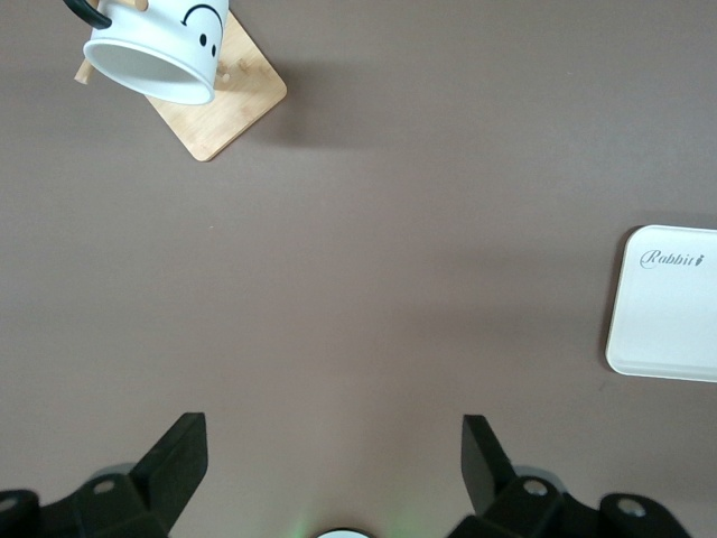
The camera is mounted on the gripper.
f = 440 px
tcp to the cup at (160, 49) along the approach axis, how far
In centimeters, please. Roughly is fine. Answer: 16 centimeters
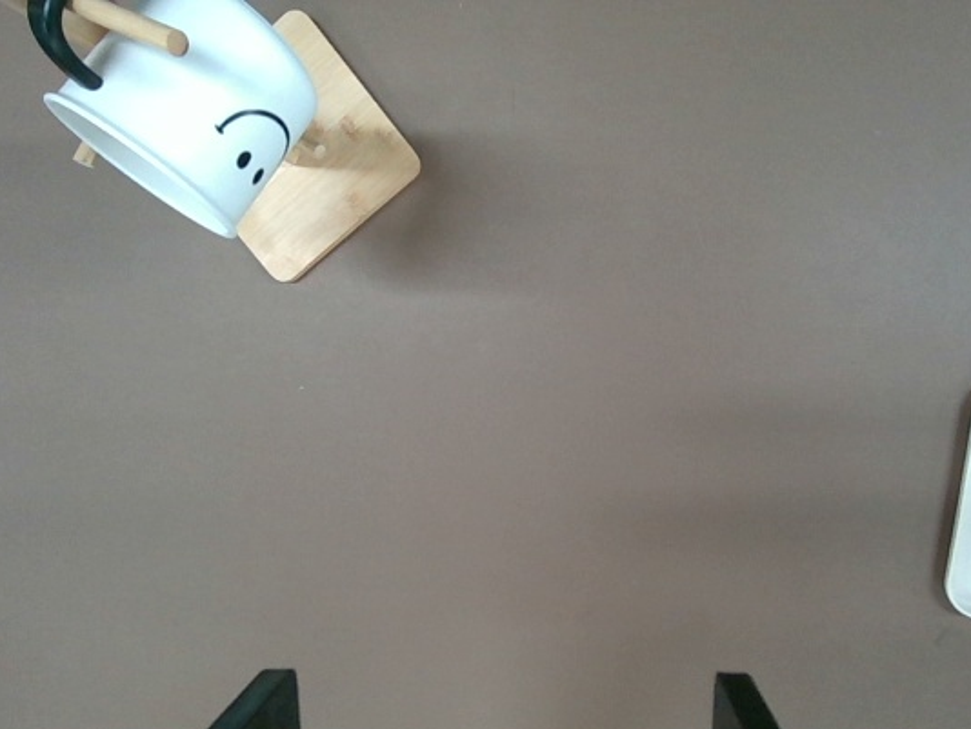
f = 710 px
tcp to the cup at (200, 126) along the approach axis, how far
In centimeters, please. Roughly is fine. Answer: 16 centimeters
